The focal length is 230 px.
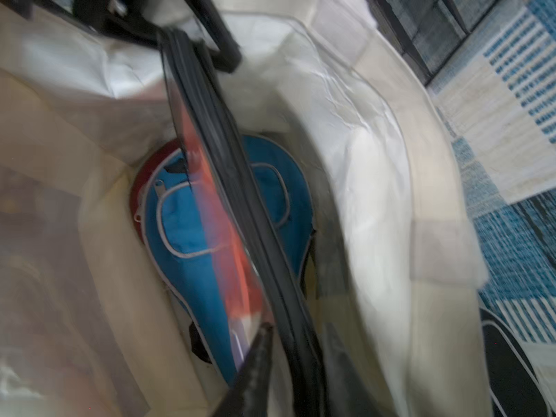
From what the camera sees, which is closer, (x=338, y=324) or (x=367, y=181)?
(x=367, y=181)

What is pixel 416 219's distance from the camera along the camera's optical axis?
149 mm

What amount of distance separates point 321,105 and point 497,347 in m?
0.438

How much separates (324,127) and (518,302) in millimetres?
464

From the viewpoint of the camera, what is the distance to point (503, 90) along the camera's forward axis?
1.063ft

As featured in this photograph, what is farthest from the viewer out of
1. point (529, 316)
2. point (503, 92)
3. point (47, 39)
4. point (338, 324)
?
point (529, 316)

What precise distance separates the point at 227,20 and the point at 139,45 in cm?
5.5

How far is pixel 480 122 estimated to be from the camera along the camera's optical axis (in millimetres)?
360

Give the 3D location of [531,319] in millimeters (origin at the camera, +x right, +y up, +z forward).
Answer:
(425, -174, 359)

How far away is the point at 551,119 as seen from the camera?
286 millimetres

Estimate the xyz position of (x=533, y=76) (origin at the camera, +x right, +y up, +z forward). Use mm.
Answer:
(350, 168, 291)

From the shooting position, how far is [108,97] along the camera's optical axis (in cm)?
17.0

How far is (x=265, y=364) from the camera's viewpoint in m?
0.079

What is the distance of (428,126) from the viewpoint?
0.143 meters

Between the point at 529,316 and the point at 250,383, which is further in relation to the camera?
the point at 529,316

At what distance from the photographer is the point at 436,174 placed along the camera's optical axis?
14.3cm

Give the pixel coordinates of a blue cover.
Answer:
(189,223)

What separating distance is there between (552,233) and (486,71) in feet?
0.811
